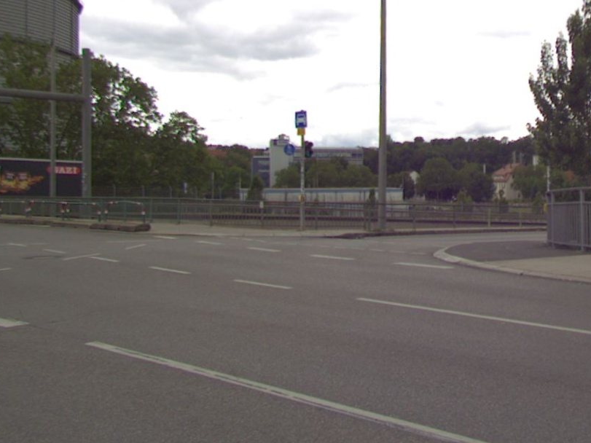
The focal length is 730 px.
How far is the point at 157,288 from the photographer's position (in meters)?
11.8

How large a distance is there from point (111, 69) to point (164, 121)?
24.7 ft

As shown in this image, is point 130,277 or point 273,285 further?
point 130,277

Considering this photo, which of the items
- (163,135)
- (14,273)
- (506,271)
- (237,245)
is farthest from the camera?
(163,135)

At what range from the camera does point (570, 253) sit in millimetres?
15065

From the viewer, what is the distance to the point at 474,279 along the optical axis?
38.3 ft

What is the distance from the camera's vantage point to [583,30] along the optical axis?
622 inches

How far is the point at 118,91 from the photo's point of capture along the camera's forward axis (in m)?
68.3

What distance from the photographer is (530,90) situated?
16.5 meters

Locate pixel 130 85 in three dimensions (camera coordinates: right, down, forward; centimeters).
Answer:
(-1566, -1292, 7431)

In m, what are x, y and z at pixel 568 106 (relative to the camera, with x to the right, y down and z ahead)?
(6.20, -2.53, 15.73)

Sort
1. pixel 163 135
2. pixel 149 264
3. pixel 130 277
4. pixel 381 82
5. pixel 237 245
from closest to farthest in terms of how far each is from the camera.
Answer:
1. pixel 130 277
2. pixel 149 264
3. pixel 237 245
4. pixel 381 82
5. pixel 163 135

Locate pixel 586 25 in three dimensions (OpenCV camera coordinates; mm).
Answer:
(6643, -4368, 15616)

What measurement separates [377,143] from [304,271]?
1525 cm

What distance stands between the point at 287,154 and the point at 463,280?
15453 mm

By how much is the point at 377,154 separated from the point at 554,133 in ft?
41.3

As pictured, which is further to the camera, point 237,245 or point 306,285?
point 237,245

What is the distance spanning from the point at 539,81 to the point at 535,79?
11 centimetres

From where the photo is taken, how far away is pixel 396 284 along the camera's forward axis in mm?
11154

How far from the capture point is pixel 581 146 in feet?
51.1

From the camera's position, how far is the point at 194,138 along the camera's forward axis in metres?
71.4

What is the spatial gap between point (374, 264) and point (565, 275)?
460 cm

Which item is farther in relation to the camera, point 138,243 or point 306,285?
point 138,243
